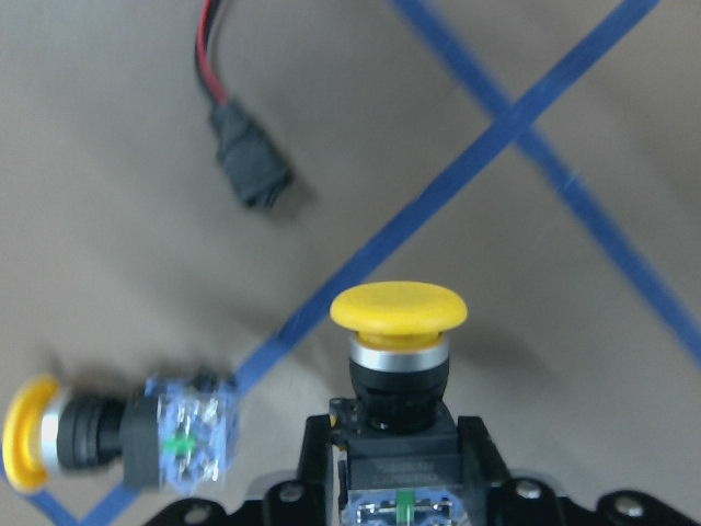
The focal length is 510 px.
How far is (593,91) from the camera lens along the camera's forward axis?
0.195 m

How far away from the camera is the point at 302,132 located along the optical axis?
0.646 ft

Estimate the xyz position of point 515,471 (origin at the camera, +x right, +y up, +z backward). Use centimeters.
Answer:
(6.8, -8.7, -21.3)

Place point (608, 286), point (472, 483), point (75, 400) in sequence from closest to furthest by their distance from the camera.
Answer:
point (472, 483)
point (75, 400)
point (608, 286)

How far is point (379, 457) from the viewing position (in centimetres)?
13.9

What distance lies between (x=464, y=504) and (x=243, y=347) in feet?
0.342

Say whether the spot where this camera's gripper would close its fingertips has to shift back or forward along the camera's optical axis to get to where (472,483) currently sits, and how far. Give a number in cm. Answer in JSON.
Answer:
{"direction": "back", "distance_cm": 2.8}

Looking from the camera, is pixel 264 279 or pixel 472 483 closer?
pixel 472 483

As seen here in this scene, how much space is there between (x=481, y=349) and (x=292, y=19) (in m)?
0.148

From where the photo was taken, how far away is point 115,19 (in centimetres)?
19.1

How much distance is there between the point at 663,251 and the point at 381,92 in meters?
0.129

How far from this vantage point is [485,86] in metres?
0.195

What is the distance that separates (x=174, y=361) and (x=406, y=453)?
0.111m

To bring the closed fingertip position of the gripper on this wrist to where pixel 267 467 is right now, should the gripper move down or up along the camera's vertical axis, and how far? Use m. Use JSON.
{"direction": "down", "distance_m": 0.027}

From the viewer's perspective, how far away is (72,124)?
7.71 inches

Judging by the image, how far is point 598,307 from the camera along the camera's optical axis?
0.205 meters

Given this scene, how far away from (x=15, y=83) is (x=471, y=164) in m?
0.178

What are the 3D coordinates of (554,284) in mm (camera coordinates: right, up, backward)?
(81, -8, -204)

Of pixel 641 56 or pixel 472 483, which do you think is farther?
pixel 641 56

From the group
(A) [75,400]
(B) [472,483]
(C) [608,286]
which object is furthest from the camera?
(C) [608,286]

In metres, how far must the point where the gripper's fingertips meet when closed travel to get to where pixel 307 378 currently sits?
0.058

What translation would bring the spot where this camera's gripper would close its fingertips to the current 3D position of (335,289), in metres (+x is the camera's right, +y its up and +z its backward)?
(-0.020, 0.047, -0.044)

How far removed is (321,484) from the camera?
0.392 ft

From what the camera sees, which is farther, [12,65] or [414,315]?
[12,65]

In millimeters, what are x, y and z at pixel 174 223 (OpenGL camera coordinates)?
(-71, 17, -200)

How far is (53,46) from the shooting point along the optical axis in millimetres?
192

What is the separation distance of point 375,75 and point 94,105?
10.8cm
